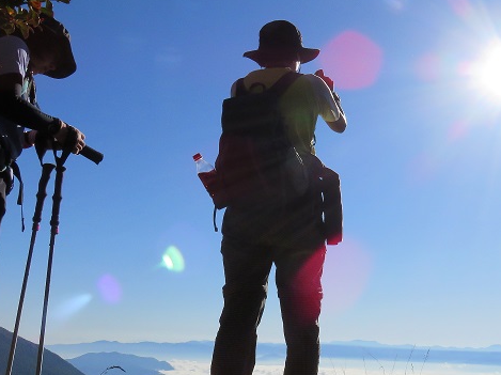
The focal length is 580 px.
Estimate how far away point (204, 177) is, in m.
3.730
